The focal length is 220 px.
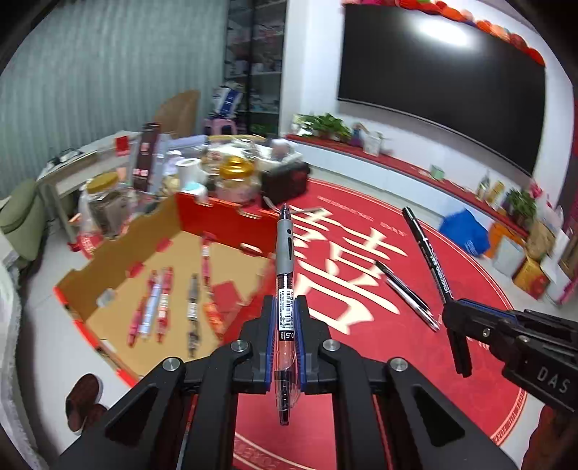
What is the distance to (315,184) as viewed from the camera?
2.221 ft

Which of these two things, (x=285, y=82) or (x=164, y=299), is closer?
(x=164, y=299)

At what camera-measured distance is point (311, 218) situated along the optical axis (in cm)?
50.9

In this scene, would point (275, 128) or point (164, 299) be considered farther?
point (275, 128)

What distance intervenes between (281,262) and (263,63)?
98.55 inches

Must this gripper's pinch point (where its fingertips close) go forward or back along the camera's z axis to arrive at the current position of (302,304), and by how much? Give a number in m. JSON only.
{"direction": "back", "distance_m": 0.020}

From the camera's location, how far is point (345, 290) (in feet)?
1.12

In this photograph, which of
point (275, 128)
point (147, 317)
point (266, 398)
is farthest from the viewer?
point (275, 128)

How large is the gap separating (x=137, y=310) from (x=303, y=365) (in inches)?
11.81

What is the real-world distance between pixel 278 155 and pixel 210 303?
38.9cm

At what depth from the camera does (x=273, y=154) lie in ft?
1.68

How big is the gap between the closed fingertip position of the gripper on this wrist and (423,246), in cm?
11.2

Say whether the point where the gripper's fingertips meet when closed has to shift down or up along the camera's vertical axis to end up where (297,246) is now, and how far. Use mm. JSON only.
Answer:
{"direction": "up", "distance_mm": 36}

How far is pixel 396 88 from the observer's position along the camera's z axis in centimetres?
128.6

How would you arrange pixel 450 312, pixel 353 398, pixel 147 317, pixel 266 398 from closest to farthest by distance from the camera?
1. pixel 353 398
2. pixel 450 312
3. pixel 266 398
4. pixel 147 317

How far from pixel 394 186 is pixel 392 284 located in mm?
1517

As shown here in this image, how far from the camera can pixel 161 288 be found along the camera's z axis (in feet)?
1.00

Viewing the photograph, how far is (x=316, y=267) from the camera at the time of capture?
1.252 feet

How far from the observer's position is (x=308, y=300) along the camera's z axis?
0.32 meters

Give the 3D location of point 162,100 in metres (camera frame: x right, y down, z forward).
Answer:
(-1.260, -1.526, 1.679)

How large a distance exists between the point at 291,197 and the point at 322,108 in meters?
1.85

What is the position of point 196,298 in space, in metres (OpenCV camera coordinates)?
(-0.126, 0.074, 0.299)

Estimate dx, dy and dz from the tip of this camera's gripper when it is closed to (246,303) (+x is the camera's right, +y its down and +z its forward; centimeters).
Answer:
(-3.7, 2.3, 8.9)

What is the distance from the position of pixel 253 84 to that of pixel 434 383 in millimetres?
2707

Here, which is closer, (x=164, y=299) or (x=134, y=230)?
(x=164, y=299)

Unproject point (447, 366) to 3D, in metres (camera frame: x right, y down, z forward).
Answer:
(0.240, 0.176, 0.224)

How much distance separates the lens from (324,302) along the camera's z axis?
322mm
